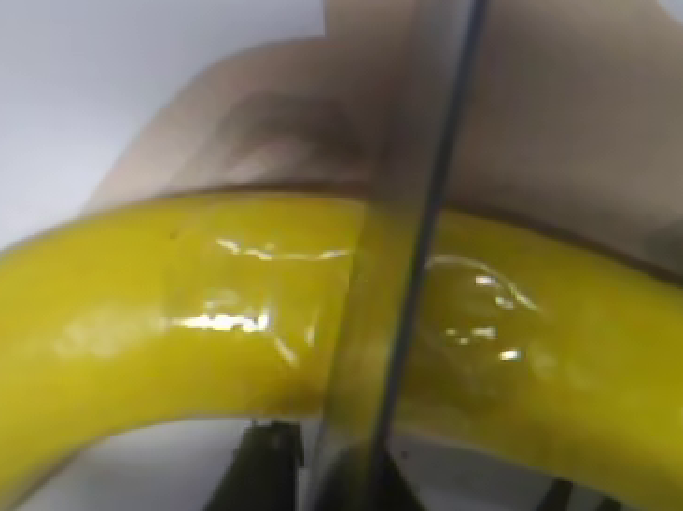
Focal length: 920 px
Can you measure the spot at pixel column 32, row 124 to the spot at pixel column 30, row 207? [centimeters]
approximately 1.5 cm
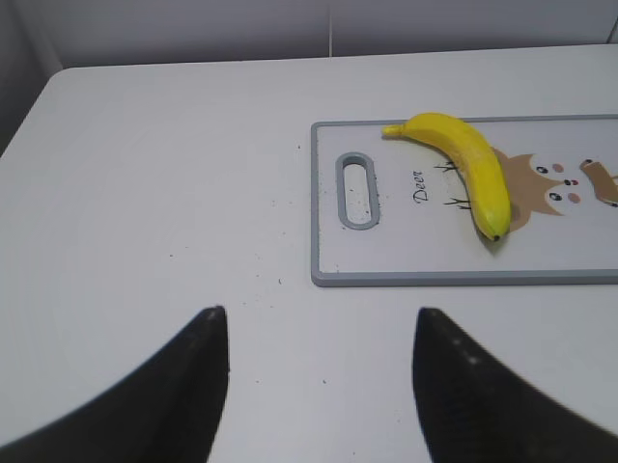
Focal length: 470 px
Can you measure the spot at pixel column 167, row 63 to the spot at pixel column 294, row 414? [centimeters]
approximately 57.0 cm
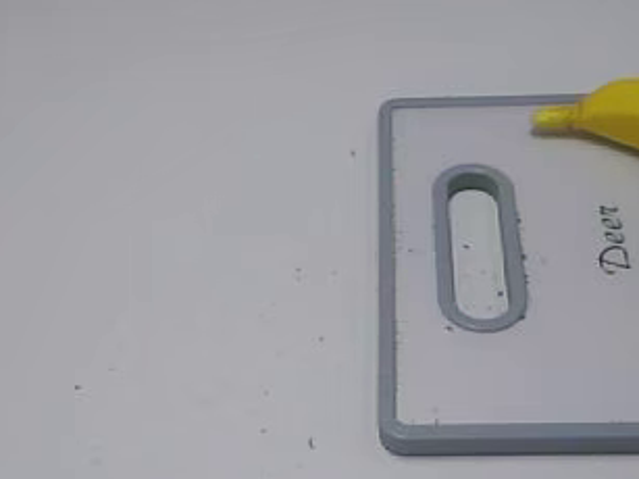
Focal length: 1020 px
Can you measure the spot at pixel column 296, row 196 to the spot at pixel column 571, row 61? [centimeters]
approximately 19.2 cm
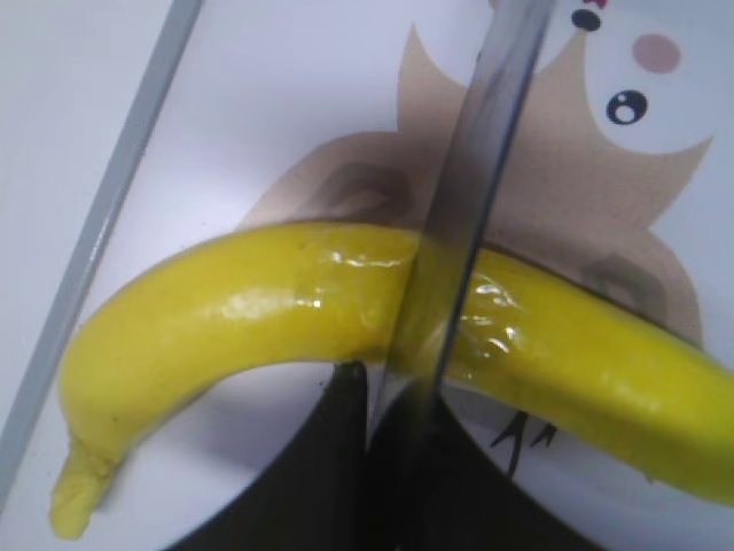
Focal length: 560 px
Can you measure the spot at pixel column 86, row 265 to the spot at pixel column 598, row 282? [centimeters]
approximately 14.6 cm
